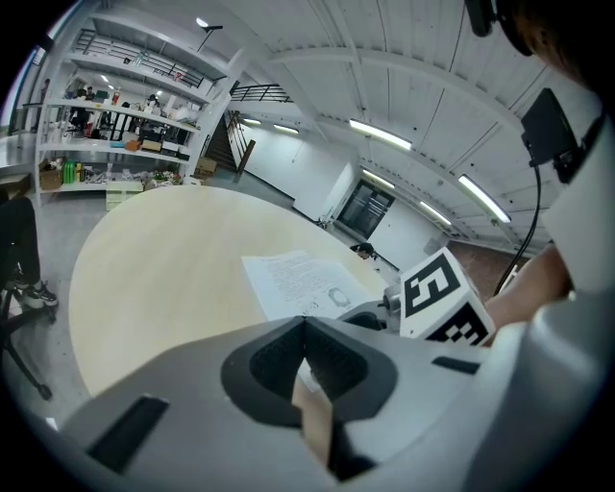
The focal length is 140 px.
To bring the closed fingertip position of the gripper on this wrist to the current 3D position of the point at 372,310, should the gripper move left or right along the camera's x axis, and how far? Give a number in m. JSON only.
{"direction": "right", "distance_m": 0.081}

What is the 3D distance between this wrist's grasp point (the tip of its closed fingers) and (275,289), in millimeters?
168

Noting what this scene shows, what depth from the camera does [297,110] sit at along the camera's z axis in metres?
3.080

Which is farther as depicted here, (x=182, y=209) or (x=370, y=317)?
(x=182, y=209)

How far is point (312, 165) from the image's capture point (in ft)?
14.857

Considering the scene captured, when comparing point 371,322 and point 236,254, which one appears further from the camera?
point 236,254

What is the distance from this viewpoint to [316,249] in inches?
21.60

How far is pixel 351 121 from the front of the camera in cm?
213.3

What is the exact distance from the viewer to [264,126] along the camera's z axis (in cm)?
479.3

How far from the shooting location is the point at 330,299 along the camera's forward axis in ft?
1.044

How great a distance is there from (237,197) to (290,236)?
0.337 m

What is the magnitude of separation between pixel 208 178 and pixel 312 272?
10.118 feet

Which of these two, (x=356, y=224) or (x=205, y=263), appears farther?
(x=356, y=224)

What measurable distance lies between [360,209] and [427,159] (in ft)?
10.667

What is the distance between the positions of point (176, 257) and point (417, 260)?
21.551 ft

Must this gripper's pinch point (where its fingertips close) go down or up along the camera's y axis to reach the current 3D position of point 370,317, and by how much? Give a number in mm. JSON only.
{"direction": "down", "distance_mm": 40}

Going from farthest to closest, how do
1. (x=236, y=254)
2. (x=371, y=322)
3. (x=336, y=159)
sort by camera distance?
(x=336, y=159) > (x=236, y=254) > (x=371, y=322)

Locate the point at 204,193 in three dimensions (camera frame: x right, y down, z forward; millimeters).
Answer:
(-382, -198, 465)

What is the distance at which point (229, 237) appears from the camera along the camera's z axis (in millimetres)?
325

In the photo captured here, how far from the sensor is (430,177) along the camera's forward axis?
2.824 meters

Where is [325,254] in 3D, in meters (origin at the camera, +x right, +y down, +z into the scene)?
(0.076, 0.032, 0.547)

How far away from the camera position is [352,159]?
4.110 meters

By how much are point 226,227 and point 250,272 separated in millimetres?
171

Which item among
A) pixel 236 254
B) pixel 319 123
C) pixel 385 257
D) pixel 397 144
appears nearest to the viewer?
pixel 236 254

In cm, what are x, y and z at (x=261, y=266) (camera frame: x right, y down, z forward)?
(-9.3, 4.4, 29.9)

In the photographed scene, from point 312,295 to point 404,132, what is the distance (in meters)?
3.470

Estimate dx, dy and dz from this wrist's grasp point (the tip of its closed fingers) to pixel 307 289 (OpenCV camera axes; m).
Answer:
(-0.002, 0.043, 0.199)
